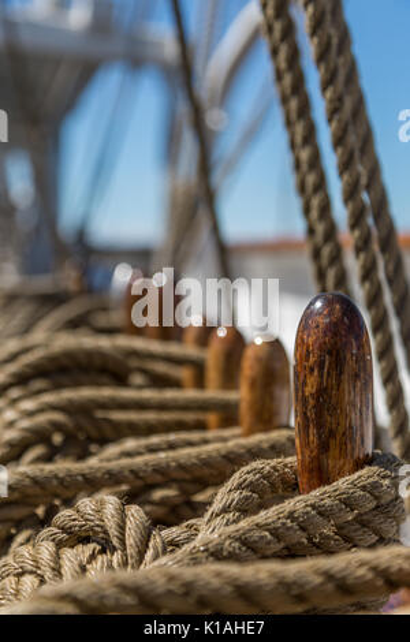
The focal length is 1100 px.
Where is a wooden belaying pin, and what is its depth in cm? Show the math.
Position in the image: (332, 391)
Edges: (330, 482), (335, 294)
Apparent size = sqrt((335 - 330)^2 + (482 - 294)^2) = 188 px
Physical size ≈ 11.5 cm
Distance from the camera = focal length * physical size / apparent size = 1100 * 11.5 / 188 = 67.3 cm
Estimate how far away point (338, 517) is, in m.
0.641
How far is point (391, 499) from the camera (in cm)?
66.0
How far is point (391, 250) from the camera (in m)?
0.845
